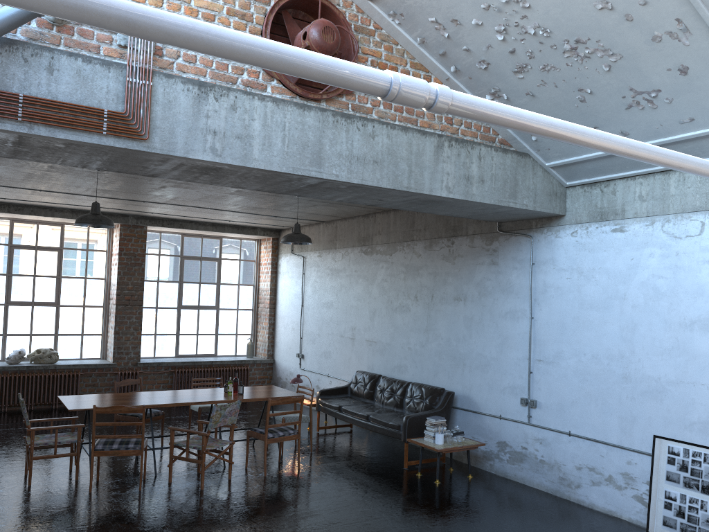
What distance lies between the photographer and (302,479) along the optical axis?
777 cm

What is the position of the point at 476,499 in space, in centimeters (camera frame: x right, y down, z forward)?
(144, 274, 723)

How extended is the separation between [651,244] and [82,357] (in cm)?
1124

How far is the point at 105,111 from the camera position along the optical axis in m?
4.75

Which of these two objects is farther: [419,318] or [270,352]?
[270,352]

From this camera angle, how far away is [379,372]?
10792 millimetres

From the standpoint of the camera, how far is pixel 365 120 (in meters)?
6.04

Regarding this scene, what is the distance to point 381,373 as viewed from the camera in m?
10.7

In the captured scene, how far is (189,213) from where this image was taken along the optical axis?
39.9 ft

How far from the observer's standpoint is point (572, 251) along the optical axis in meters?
7.47

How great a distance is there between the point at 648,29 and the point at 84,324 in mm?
11880

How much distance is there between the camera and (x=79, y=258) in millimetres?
13038

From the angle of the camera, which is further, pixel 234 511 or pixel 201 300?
pixel 201 300

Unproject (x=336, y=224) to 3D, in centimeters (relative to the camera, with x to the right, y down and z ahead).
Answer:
(-37, -84, 1236)

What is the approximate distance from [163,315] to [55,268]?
246 centimetres

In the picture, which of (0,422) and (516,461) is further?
(0,422)

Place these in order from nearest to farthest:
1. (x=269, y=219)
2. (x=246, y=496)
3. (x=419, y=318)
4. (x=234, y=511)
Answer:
(x=234, y=511) < (x=246, y=496) < (x=419, y=318) < (x=269, y=219)

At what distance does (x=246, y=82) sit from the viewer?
18.0ft

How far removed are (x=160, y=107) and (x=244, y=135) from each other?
73cm

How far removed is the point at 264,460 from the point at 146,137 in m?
4.65

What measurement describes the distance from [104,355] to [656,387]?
35.7 feet

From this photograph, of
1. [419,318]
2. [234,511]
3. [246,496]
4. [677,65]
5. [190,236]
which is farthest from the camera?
[190,236]

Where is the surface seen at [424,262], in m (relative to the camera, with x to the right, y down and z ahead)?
(1.12, -0.06, 9.90)
